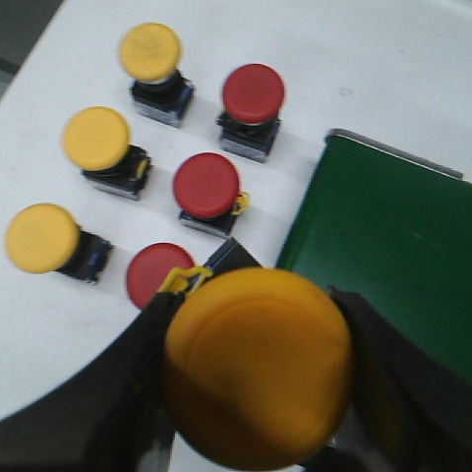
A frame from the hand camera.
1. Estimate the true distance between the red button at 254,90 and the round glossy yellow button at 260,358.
212 mm
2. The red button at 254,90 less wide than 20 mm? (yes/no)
No
